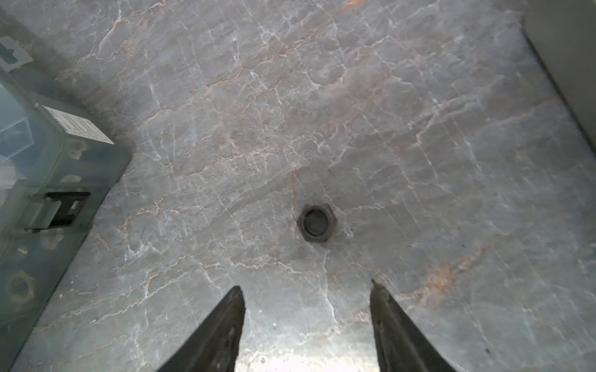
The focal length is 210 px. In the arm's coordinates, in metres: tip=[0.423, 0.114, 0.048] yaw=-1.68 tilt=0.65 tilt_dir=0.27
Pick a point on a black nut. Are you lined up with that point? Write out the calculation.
Black nut: at (317, 221)
Going straight down, the gripper lands at: (319, 274)
Offset right in the picture: about 0.001 m
Offset up in the picture: about 0.030 m
Picture right, in the arm's axes = (cos(yaw), sin(yaw)) = (cos(-1.68), sin(-1.68)) = (-0.109, -0.994)
Picture up, in the arm's axes = (-sin(yaw), cos(yaw)) = (0.994, -0.109)
Move = offset right * picture right + offset up * picture up = 0.001 * (-0.109, -0.994) + 0.030 * (0.994, -0.109) = (0.030, -0.004) m
Target = tip + move = (0.423, 0.114) + (0.030, -0.004) = (0.453, 0.110) m
Length of the move = sqrt(0.030^2 + (-0.004)^2) = 0.030 m
Lined up (within 0.02 m)? 0.030 >= 0.02, so no
